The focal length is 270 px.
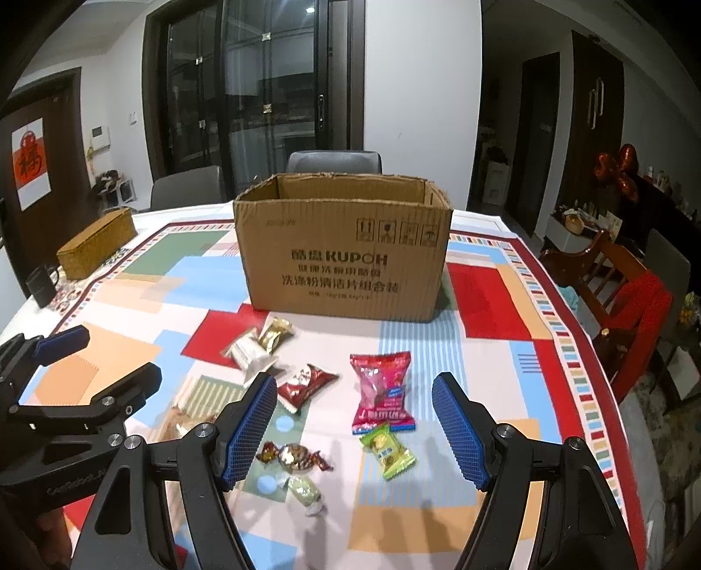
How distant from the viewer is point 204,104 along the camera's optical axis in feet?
4.082

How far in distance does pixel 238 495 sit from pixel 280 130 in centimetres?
170.7

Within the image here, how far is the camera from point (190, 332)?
31.8cm

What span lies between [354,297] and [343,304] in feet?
0.055

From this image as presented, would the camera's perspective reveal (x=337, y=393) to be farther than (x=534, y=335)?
No

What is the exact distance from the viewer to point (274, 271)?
0.996ft

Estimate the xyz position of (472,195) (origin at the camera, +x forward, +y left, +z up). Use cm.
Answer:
(310.6, -154.8, 139.5)

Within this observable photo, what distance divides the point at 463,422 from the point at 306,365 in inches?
8.80

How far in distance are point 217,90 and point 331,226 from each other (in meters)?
1.785

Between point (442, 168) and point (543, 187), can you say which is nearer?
point (442, 168)

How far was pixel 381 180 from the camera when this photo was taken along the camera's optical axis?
1.189 ft

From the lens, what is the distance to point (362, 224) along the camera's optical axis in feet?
0.844

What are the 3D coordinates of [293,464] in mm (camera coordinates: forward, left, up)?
(189, 50, -133)

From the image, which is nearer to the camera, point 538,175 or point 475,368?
point 475,368

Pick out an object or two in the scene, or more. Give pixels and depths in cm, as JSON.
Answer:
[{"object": "pink packet", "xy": [381, 390], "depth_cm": 22.7}, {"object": "twisted foil sweet", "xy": [294, 456], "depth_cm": 19.2}, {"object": "green candy", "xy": [388, 447], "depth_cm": 20.0}, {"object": "patterned tablecloth", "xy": [504, 307], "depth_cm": 36.2}, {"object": "dark red wrapper", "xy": [307, 382], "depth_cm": 24.7}]

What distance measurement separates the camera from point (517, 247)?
0.528m

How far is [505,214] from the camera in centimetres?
290.2

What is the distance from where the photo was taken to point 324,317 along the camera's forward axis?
340 mm
